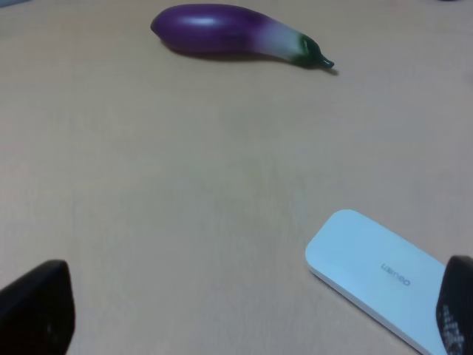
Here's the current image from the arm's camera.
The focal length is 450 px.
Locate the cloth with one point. Can't see any cloth.
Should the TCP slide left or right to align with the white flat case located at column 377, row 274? Right.
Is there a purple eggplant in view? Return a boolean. True
